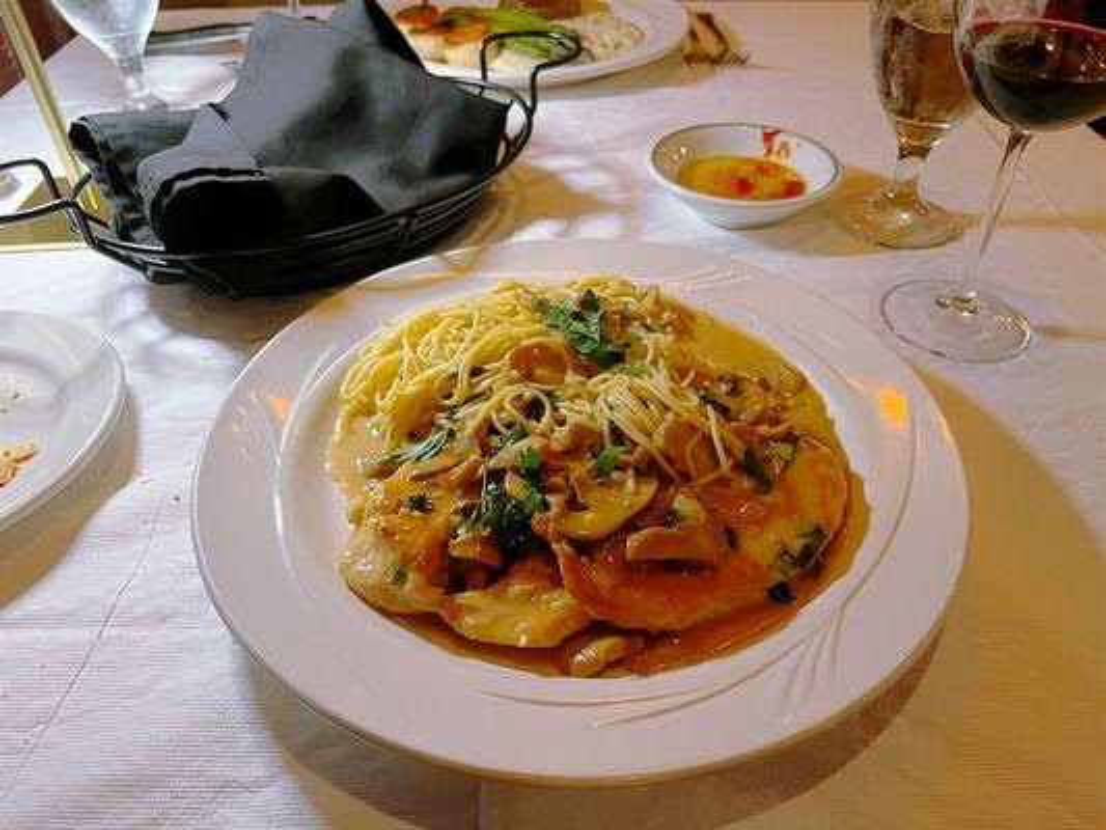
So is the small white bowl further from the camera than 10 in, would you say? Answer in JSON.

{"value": true}

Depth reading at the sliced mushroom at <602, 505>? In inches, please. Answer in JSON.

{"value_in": 16.7}

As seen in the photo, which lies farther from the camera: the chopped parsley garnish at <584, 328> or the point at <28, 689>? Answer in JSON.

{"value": "chopped parsley garnish at <584, 328>"}

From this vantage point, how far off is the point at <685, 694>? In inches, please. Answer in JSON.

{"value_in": 14.3}

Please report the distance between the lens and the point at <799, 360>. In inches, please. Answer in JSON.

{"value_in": 19.8}

